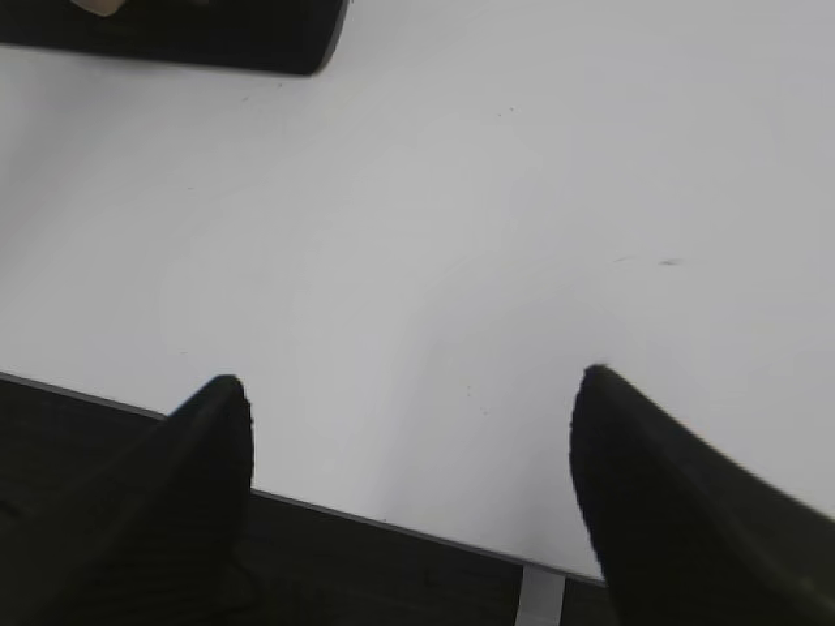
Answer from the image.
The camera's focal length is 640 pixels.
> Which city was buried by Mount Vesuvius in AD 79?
Pompeii was buried when Mount Vesuvius erupted in AD 79.
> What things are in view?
White tabletop, table leg, two dark gripper fingers, dark object at the top left
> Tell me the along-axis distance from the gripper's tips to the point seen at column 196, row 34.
0.362 metres
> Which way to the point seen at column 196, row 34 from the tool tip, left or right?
Left
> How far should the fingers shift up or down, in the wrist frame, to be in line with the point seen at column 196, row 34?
Up: 0.050 metres
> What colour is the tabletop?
The tabletop is white, looking greyish in the dim light.
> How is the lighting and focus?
Dim and soft, with blurry gripper fingers
